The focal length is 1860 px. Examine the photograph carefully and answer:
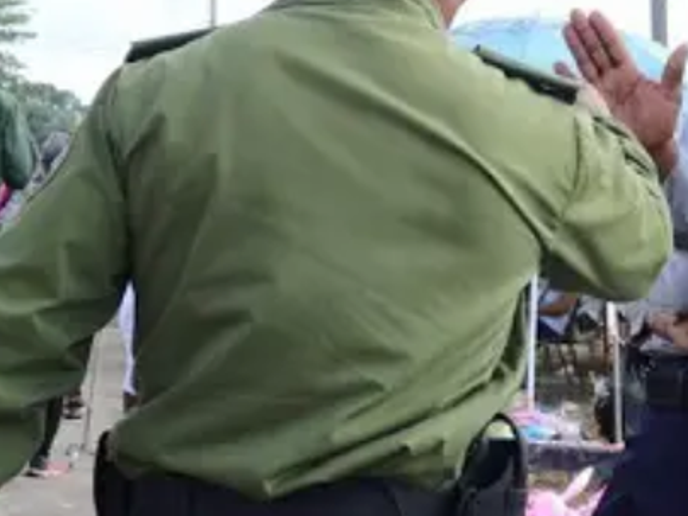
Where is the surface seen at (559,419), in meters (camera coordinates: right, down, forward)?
(1.15, 0.86, 9.89)

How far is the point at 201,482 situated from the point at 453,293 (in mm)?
391

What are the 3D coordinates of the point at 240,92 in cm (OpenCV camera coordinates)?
(-13, -20, 231)

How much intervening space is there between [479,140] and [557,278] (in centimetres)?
30

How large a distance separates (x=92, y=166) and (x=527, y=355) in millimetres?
686

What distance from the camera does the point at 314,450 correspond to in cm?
225

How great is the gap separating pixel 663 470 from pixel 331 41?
5.62ft

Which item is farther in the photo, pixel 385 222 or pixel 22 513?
pixel 22 513

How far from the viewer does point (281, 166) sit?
2268 millimetres

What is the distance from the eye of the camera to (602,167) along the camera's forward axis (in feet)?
8.20

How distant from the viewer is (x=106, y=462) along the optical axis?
8.03ft

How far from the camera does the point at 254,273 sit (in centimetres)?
226

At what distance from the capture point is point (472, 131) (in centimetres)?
233

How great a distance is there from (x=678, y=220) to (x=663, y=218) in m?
0.77

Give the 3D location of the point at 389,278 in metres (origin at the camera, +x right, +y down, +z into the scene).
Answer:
(0.06, 0.02, 2.27)

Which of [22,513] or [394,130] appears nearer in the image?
[394,130]

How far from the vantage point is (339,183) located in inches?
89.3

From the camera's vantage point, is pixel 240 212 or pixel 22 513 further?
pixel 22 513

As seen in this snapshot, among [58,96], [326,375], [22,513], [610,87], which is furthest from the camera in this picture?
[58,96]

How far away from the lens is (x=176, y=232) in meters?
2.34

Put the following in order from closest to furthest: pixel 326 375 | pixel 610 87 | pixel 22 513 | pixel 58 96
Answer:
1. pixel 326 375
2. pixel 610 87
3. pixel 22 513
4. pixel 58 96

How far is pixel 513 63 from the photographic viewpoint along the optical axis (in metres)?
2.48

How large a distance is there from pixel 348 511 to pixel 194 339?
0.94 ft
